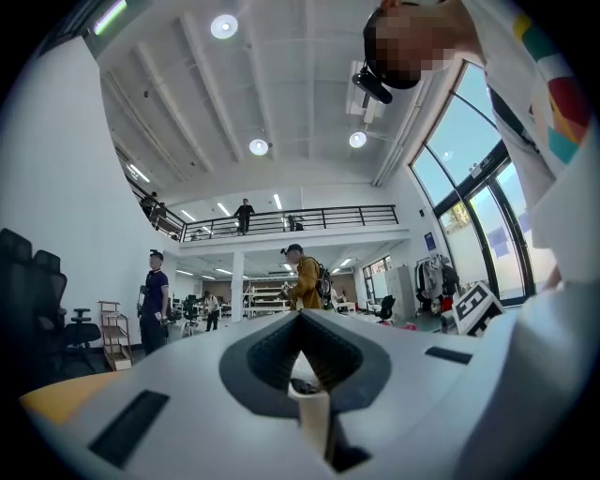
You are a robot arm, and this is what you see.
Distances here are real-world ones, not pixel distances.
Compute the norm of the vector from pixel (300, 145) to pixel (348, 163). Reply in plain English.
Looks like 6.2 feet.
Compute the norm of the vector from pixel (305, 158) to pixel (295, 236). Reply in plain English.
Looks like 9.9 feet.
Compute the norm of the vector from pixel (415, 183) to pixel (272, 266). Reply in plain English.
Looks like 17.6 feet.
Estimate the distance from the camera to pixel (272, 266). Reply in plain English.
Around 16.0 feet.
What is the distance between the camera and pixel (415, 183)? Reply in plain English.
It's roughly 11.1 feet from the lens.
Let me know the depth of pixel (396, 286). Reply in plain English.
Estimated at 13.6 feet.
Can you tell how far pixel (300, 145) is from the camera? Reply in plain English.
About 13.8 feet.
